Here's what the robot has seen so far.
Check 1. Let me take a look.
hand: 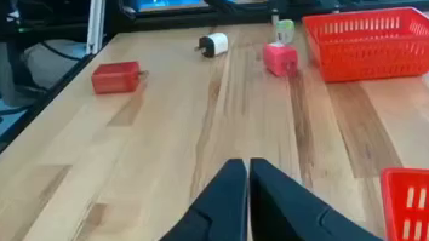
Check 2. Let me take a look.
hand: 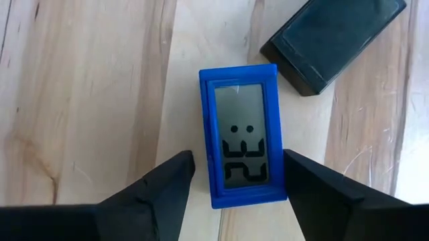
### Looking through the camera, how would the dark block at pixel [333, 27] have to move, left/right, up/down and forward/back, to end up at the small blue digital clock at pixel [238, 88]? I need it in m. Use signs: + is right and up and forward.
-0.035, -0.023, +0.000

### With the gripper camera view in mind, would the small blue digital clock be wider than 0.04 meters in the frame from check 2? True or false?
False

